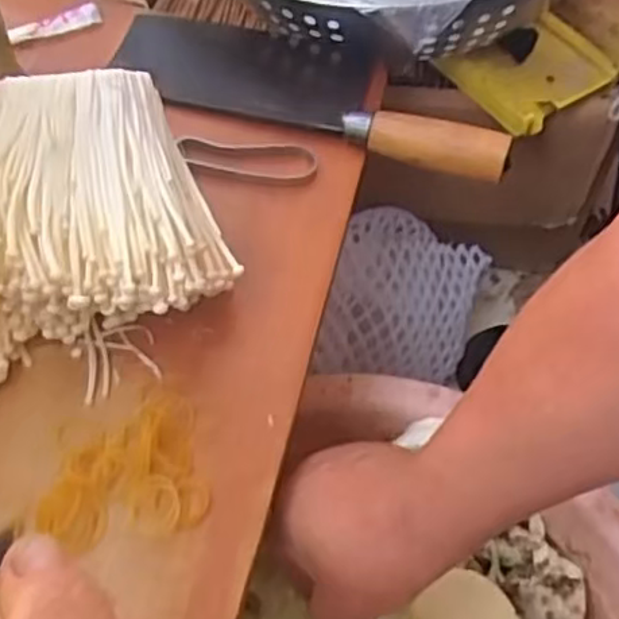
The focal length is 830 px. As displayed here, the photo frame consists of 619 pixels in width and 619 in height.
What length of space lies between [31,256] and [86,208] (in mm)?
34

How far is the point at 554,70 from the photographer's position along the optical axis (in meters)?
0.631

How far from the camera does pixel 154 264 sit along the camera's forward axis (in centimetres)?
39.2

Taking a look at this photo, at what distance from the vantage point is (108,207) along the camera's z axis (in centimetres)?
38.5

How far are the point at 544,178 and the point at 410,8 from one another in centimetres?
25.3

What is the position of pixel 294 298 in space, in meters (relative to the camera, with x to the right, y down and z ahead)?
(-0.009, -0.007, 0.473)

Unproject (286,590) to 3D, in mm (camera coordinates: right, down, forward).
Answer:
(-13, 158, 490)

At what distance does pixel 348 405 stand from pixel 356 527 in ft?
0.511

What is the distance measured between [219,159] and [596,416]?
0.287 meters

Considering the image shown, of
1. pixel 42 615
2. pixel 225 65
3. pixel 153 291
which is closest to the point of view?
pixel 42 615

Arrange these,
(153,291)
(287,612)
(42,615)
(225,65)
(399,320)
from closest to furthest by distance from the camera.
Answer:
(42,615)
(153,291)
(287,612)
(225,65)
(399,320)

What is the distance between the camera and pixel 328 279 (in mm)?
483

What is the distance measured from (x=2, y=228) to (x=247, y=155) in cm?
18.0

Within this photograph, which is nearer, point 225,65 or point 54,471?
point 54,471

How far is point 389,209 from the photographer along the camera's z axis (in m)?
0.712

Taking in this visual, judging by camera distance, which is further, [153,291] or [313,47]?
[313,47]

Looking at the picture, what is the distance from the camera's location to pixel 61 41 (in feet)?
1.836

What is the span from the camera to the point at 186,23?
0.576 metres

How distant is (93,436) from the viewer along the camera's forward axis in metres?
0.418

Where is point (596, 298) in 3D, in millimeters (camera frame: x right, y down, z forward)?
(99, -4, 290)

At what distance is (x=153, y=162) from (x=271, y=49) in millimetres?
222

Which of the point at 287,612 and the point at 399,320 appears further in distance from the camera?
the point at 399,320

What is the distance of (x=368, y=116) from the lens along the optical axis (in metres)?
0.515
